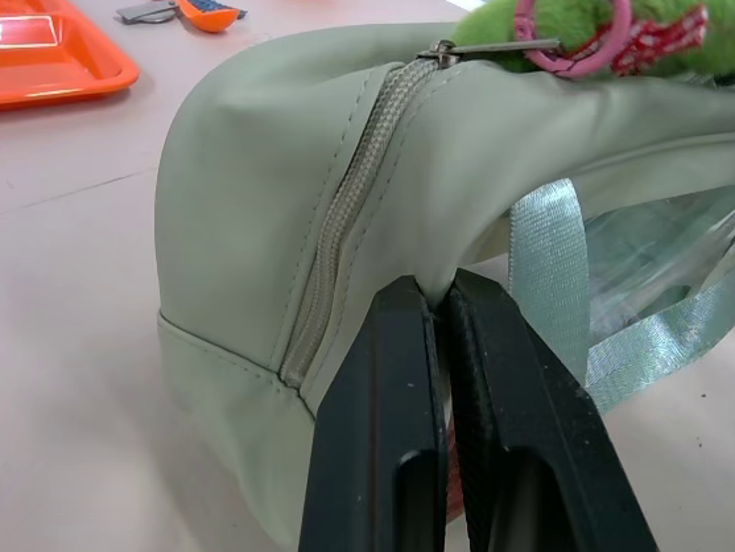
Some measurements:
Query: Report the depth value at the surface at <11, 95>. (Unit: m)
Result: About 0.329 metres.
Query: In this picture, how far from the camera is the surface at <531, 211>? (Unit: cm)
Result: Its depth is about 10.1 centimetres.
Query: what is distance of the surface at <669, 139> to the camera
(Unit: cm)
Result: Estimated at 11.9 centimetres.
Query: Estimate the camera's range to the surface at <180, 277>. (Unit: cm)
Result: Estimated at 14.6 centimetres.
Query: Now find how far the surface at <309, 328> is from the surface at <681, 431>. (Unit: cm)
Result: It comes to 22.5 centimetres.
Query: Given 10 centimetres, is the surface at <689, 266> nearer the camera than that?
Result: No.
